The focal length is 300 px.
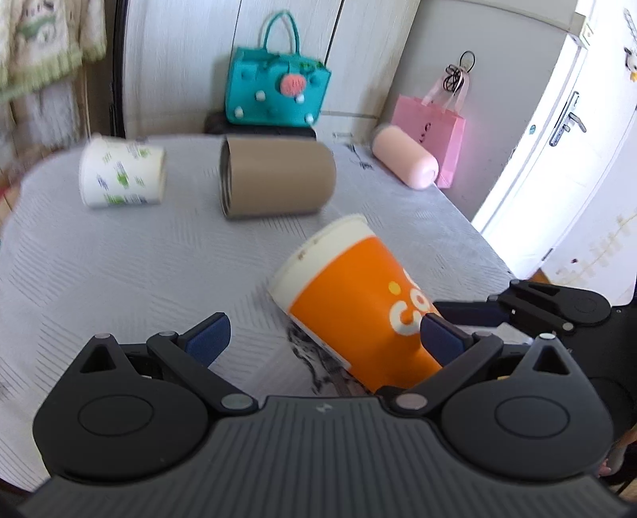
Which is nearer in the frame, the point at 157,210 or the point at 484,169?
the point at 157,210

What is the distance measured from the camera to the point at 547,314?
0.140 meters

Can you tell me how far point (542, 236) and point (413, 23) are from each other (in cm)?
115.6

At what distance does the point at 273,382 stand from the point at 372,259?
10.1 centimetres

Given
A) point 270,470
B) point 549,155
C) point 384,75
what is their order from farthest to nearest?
point 384,75
point 549,155
point 270,470

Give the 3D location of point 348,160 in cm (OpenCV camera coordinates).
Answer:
(4.1, -13.0, 43.7)

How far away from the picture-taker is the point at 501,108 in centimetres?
72.5

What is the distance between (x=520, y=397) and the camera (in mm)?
52

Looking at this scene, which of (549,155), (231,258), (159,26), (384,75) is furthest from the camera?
(384,75)

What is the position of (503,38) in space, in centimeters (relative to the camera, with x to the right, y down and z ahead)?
(58.0, -66.4, 63.8)

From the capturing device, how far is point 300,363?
0.193 metres

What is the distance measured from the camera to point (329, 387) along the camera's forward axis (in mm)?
185

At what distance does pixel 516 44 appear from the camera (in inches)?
23.74

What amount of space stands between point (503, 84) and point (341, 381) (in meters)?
0.956

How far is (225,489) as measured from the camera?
3.4 cm

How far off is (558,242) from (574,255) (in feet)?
0.453

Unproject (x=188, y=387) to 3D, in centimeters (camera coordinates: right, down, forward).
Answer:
(-3.5, 3.7, 6.6)

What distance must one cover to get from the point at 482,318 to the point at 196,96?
99.7cm

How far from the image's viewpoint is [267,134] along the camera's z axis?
0.830 meters

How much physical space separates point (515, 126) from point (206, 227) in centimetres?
87.7

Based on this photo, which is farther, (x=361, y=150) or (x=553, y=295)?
(x=361, y=150)

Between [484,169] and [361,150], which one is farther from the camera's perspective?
[484,169]

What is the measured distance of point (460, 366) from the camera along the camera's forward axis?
0.072m
